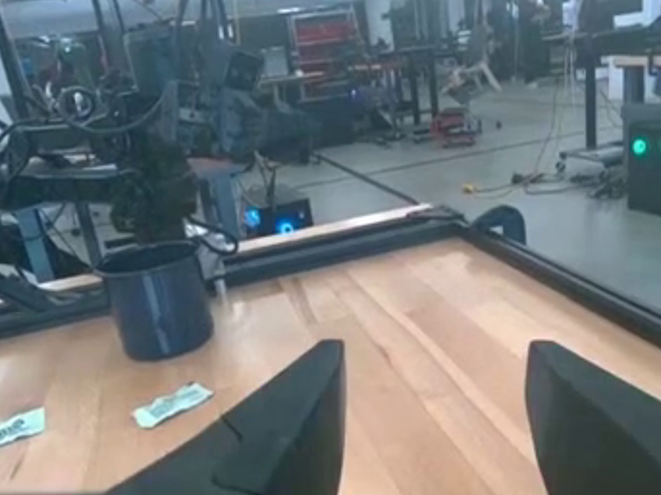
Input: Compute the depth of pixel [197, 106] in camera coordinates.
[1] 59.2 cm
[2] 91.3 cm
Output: [1] 59.2 cm
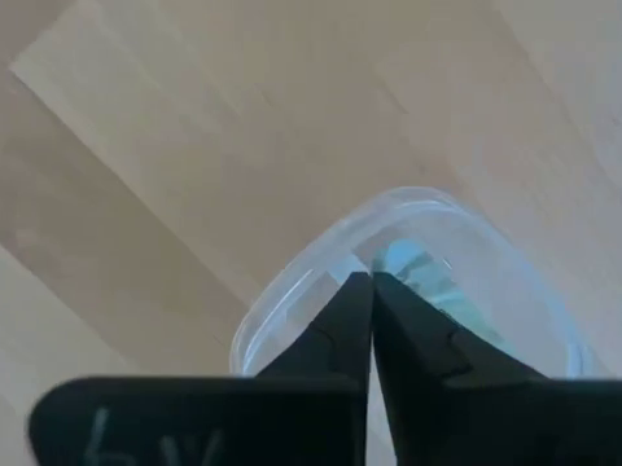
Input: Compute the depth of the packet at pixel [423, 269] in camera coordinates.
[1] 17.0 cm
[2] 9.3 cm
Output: [1] 17.0 cm
